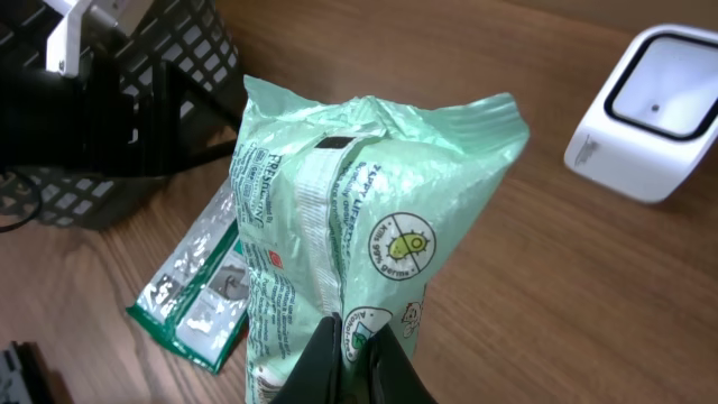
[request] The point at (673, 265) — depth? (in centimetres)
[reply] Close to 30.3cm.
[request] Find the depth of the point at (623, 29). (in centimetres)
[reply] The camera is 41.8cm from the point at (623, 29).
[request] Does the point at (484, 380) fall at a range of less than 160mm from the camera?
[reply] no
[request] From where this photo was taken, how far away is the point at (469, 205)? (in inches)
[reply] Roughly 3.2in from the viewpoint.
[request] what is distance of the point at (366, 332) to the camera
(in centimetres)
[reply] I'd estimate 8.1cm.
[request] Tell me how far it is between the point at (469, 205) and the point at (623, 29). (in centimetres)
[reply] Just about 48.6cm.
